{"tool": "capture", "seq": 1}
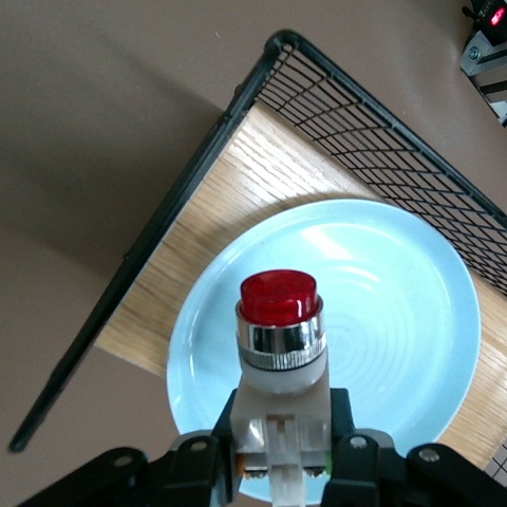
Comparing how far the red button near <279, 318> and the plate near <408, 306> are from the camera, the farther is the plate.
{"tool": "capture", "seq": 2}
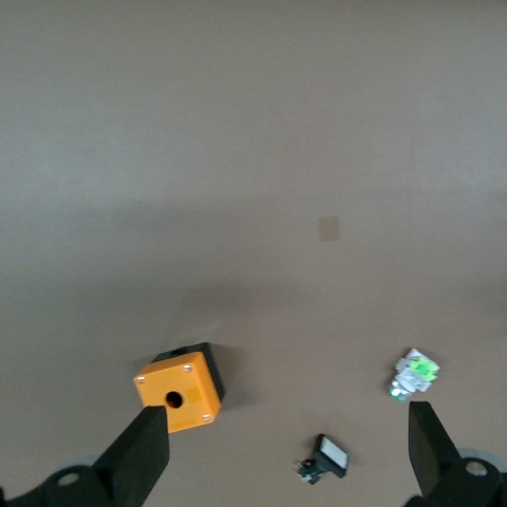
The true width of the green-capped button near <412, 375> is 4.7 cm.
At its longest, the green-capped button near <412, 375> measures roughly 6.8 cm.
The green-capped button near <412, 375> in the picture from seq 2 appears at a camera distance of 49.0 cm.
